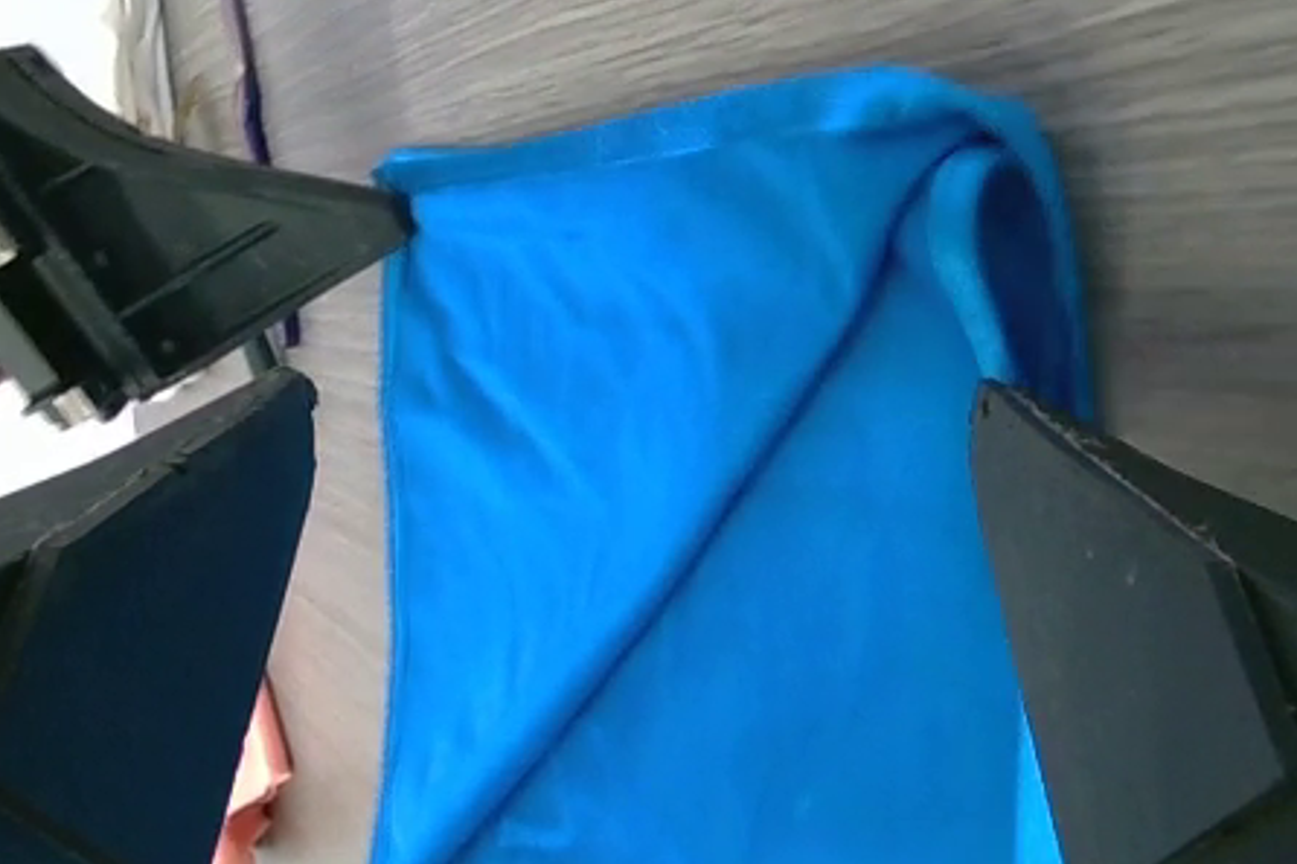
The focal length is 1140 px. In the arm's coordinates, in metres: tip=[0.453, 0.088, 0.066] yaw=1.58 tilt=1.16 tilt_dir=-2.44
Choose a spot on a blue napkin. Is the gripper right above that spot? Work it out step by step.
Blue napkin: at (705, 722)
Spot straight below the gripper: (894, 371)
Error right in the image ≈ -0.052 m
Error up in the image ≈ -0.080 m
Image right, in the arm's axes = (cos(yaw), sin(yaw)) = (cos(1.58), sin(1.58)) = (-0.009, 1.000)
Image up, in the arm's axes = (-sin(yaw), cos(yaw)) = (-1.000, -0.009)
Move = error right × image right + error up × image up = -0.052 × (-0.009, 1.000) + (-0.080) × (-1.000, -0.009) = (0.080, -0.051) m
New position = tip + move = (0.453, 0.088) + (0.080, -0.051) = (0.533, 0.037) m
Length of the move = √(0.080² + (-0.051)²) = 0.095 m
Lined up (within 0.02 m)? 0.095 ≥ 0.02, so no
